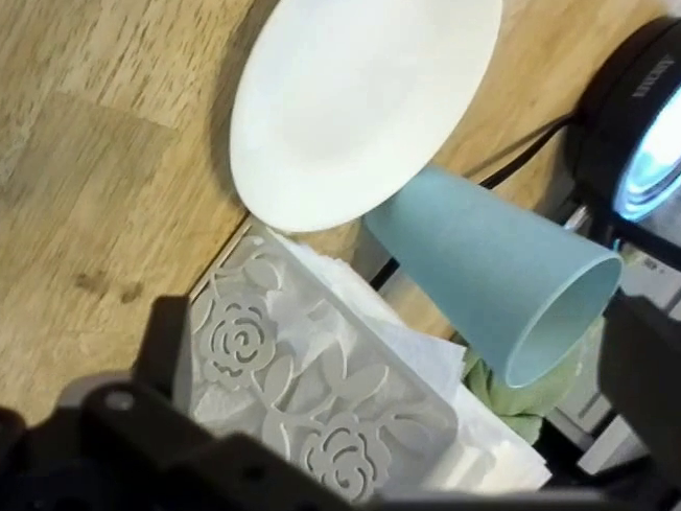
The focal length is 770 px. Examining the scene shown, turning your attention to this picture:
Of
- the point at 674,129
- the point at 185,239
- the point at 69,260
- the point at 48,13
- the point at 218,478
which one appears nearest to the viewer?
the point at 218,478

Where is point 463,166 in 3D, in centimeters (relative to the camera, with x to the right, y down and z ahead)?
(7.9, -5.9, 51.4)

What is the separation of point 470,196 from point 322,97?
11.2cm

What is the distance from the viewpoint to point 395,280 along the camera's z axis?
0.522m

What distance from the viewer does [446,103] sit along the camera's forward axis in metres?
0.434

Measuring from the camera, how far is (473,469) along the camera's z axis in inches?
12.07

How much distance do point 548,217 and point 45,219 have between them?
46.0 cm

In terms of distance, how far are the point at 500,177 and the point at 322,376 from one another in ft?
0.842

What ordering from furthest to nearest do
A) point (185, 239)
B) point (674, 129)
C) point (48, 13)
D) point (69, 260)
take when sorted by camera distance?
point (674, 129) > point (185, 239) > point (69, 260) > point (48, 13)

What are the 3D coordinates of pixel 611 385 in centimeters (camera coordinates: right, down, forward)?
(5.5, 2.6, 16.5)

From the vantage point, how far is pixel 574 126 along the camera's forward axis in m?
0.577

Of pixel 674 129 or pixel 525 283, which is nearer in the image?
pixel 525 283

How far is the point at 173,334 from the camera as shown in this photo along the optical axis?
0.447 ft

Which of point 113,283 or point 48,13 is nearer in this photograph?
point 48,13

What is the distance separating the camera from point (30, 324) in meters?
0.326

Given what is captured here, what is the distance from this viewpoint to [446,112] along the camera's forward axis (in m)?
0.436

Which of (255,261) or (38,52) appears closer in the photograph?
(38,52)

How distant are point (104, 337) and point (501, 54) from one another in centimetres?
28.1

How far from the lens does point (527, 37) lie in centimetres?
47.2

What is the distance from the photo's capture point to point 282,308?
1.217 feet

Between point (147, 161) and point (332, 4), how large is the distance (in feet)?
0.351

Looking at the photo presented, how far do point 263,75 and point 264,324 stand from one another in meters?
0.120

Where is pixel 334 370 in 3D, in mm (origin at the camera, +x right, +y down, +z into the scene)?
(-3, 51, 345)
